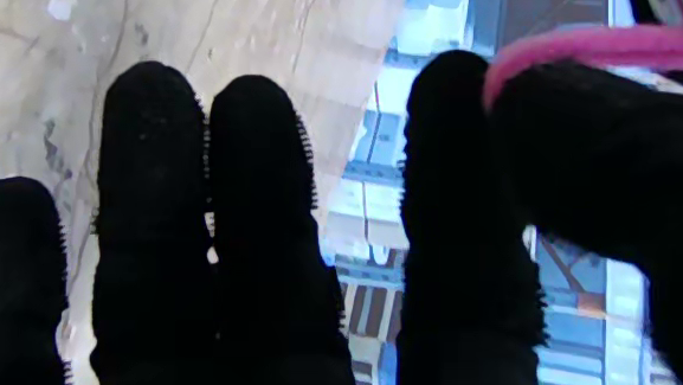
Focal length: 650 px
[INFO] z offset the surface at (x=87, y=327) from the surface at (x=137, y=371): 0.131 meters
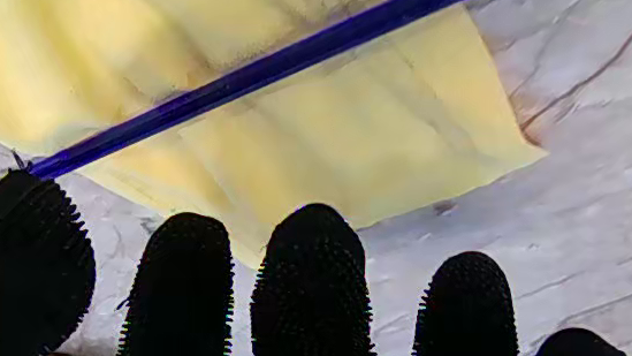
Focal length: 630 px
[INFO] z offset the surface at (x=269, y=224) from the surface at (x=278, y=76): 0.059 meters
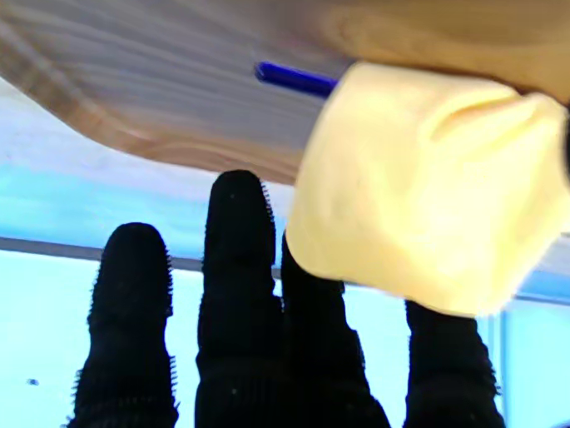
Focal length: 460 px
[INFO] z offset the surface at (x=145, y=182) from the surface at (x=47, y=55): 0.219 meters
